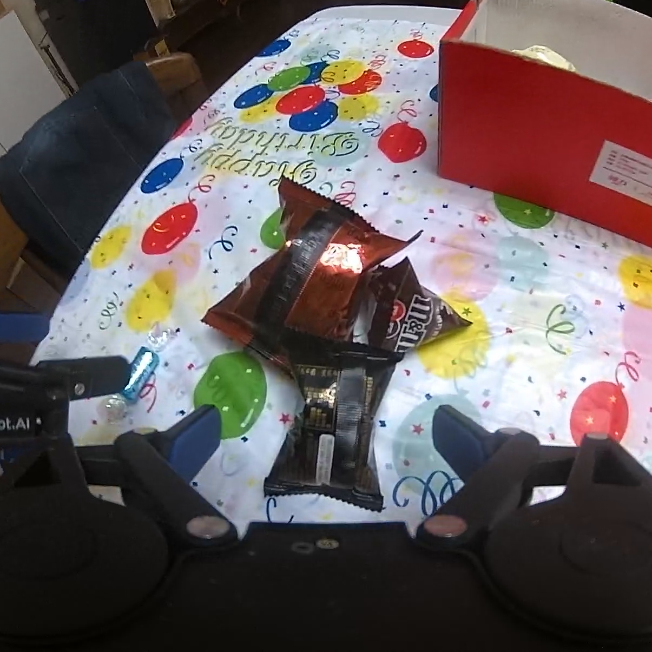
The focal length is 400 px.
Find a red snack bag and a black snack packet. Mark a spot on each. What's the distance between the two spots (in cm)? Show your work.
Red snack bag: at (309, 289), depth ≈ 18.5 cm
Black snack packet: at (411, 316), depth ≈ 18.6 cm
Offset in the image plane ≈ 4.9 cm
Depth offset = 18.6 - 18.5 = 0.1 cm
Straight-line distance = √(offset in the image plane² + depth offset²) = √(4.9² + 0.1²) = 4.9 cm
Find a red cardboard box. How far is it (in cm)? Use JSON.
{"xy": [582, 145], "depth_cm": 18.1}
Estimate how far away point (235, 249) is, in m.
0.262
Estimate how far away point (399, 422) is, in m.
0.193
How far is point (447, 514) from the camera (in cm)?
6.0
